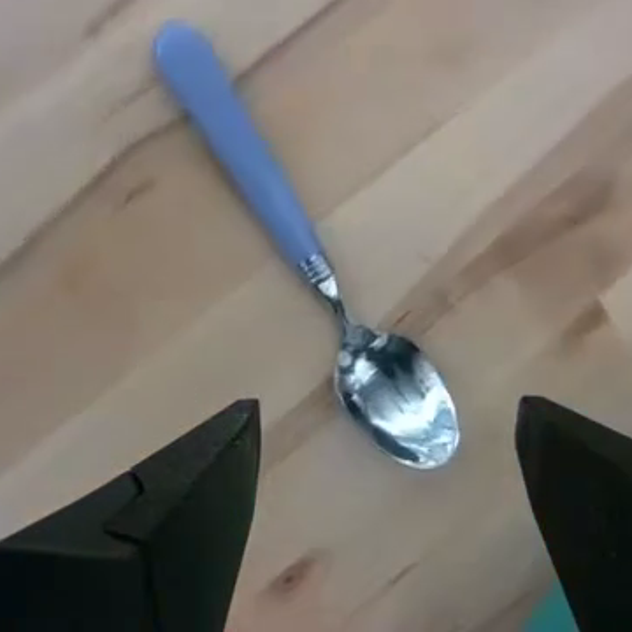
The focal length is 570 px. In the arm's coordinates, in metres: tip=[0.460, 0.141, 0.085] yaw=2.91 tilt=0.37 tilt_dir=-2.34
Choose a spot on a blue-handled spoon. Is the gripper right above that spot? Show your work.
Blue-handled spoon: at (302, 248)
Where the gripper would land: (319, 368)
Offset right in the picture ≈ -0.006 m
Offset up in the picture ≈ 0.041 m
Picture right, in the arm's axes = (cos(yaw), sin(yaw)) = (cos(2.91), sin(2.91)) = (-0.973, 0.230)
Picture up, in the arm's axes = (-sin(yaw), cos(yaw)) = (-0.230, -0.973)
Move = offset right · picture right + offset up · picture up = -0.006 · (-0.973, 0.230) + 0.041 · (-0.230, -0.973) = (-0.004, -0.041) m
Goal = tip + move = (0.460, 0.141) + (-0.004, -0.041) = (0.456, 0.100) m
Distance to move = √((-0.004)² + (-0.041)²) = 0.041 m
Lined up (within 0.02 m)? 0.041 ≥ 0.02, so no
